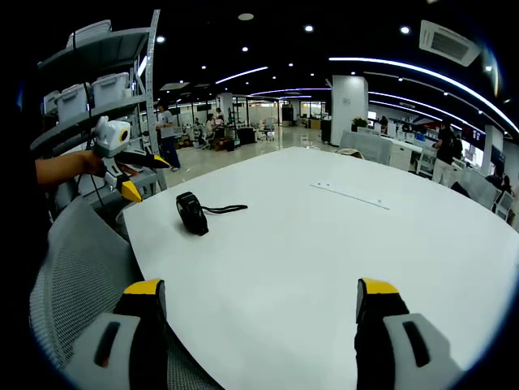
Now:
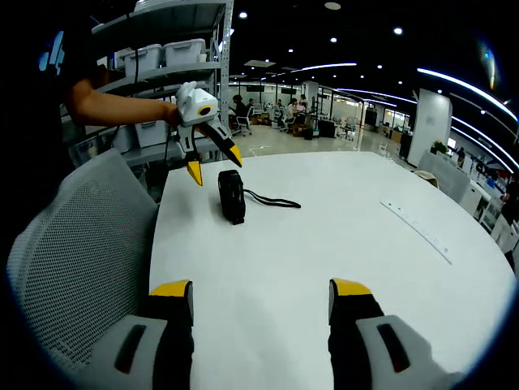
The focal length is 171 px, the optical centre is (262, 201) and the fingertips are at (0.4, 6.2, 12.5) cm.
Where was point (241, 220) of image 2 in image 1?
[206, 230]
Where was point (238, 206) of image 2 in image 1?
[201, 219]
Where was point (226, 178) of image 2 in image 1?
[184, 200]
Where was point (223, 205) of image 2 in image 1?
[185, 224]
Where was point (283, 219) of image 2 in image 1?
[238, 220]
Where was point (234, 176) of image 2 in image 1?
[191, 197]
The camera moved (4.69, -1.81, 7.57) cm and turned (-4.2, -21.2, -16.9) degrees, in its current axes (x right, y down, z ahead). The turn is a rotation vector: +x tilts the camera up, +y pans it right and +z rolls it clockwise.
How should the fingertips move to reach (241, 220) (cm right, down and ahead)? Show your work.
Same point in image 1: (206, 230)
Lens distortion: too large to triangulate
Estimated depth ≈ 33.9 cm
Right of the camera ≈ -4.3 cm
Down from the camera ≈ 4.0 cm
Offset = (right, down, depth) - fingertips = (-4.3, 4.0, 33.9) - (0.4, 6.2, 12.5) = (-4.7, -2.2, 21.4) cm
Between the fingers? no
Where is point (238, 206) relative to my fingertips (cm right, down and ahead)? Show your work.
Same point in image 1: (201, 219)
Lens distortion: too large to triangulate
Estimated depth ≈ 33.6 cm
Right of the camera = (x - centre x) * depth / focal length = (238 - 262) * 33.6 / 171 = -4.7 cm
Down from the camera = (y - centre y) * depth / focal length = (206 - 201) * 33.6 / 171 = 1.0 cm
Offset = (right, down, depth) - fingertips = (-4.7, 1.0, 33.6) - (0.4, 6.2, 12.5) = (-5.1, -5.2, 21.1) cm
Between the fingers? no
